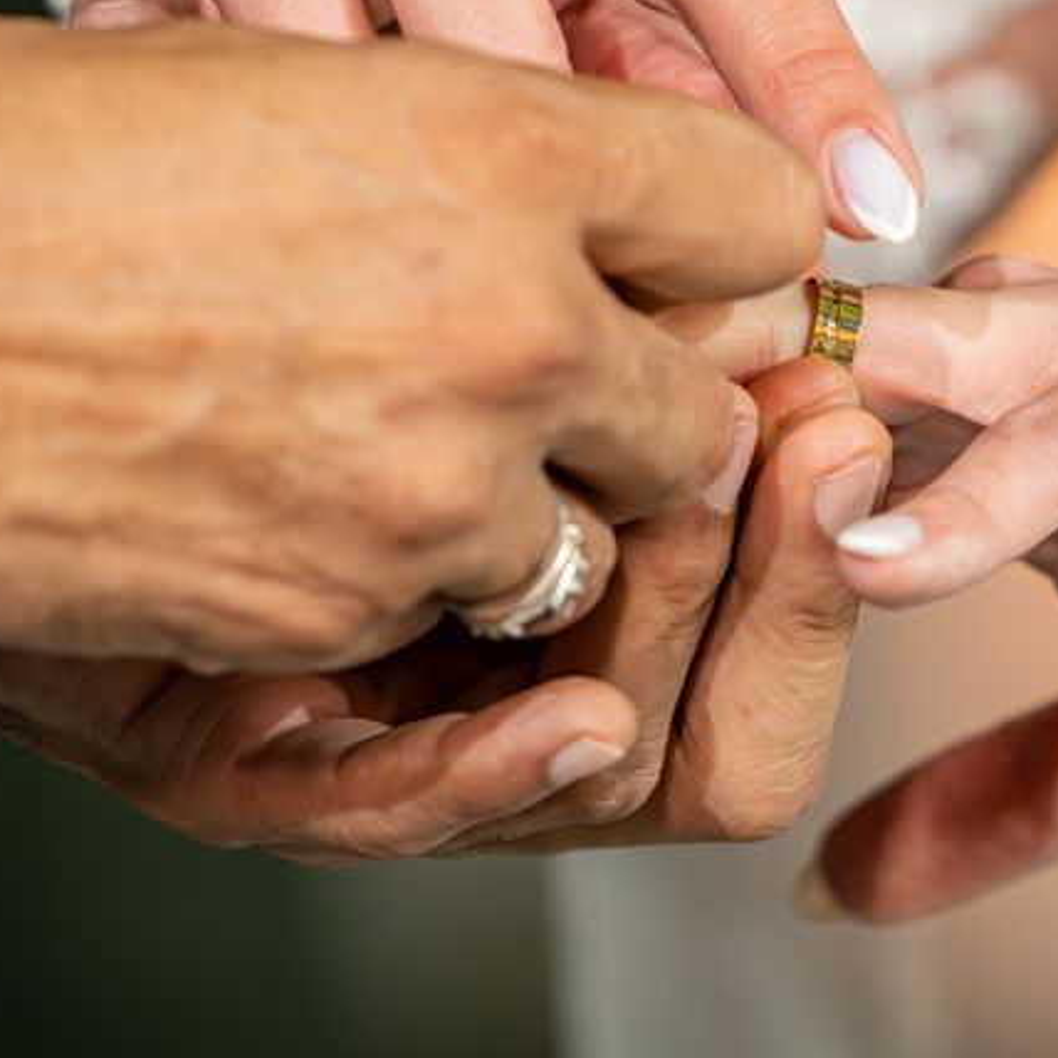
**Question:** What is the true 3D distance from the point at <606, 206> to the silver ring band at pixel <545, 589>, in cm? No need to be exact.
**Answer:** About 5 cm

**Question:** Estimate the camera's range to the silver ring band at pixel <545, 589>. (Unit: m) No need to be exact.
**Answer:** About 0.39 m

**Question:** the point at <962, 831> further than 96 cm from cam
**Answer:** No

